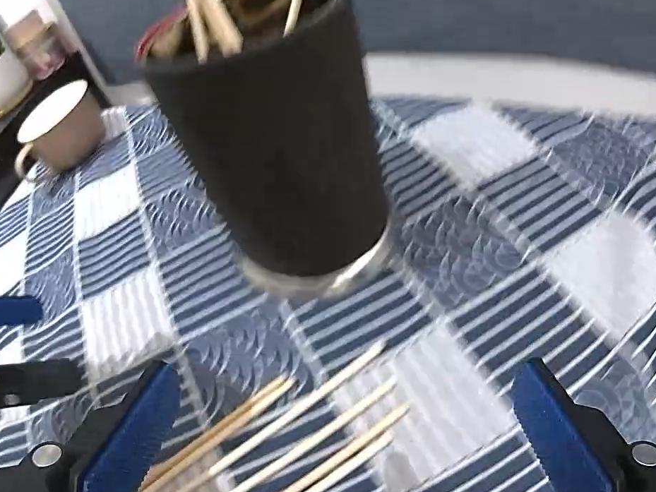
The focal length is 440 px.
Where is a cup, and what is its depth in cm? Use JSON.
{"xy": [272, 124], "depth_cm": 17.5}
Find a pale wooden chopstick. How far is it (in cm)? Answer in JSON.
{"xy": [347, 417], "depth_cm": 21.9}
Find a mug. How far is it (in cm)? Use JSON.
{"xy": [61, 133], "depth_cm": 38.2}
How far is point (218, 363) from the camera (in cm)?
25.4
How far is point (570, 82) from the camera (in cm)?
35.2
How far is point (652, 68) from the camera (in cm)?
31.3
